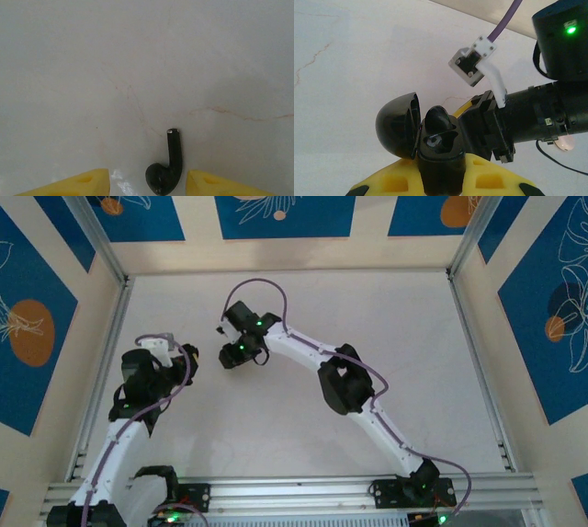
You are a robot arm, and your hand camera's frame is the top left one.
The lateral move that lines the hand up with the loose earbud seen at <163, 175> is 8 millimetres right.
Projected onto the approach axis, the distance from the fingertips to the loose earbud seen at <163, 175> comes to 7 millimetres.
